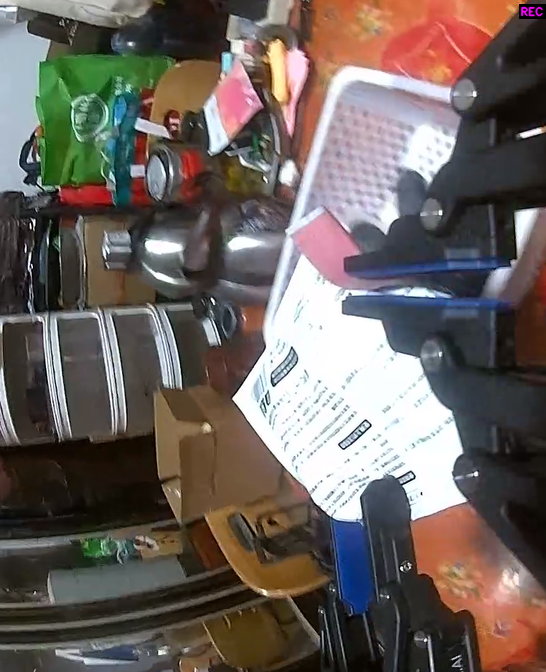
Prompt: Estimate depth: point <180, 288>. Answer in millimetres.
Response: 485

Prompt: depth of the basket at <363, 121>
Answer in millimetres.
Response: 315

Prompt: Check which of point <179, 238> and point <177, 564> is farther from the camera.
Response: point <177, 564>

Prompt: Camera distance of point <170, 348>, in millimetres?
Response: 661

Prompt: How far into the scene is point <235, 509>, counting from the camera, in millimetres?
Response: 797

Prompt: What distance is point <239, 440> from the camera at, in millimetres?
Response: 597

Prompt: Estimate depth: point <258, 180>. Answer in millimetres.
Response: 575

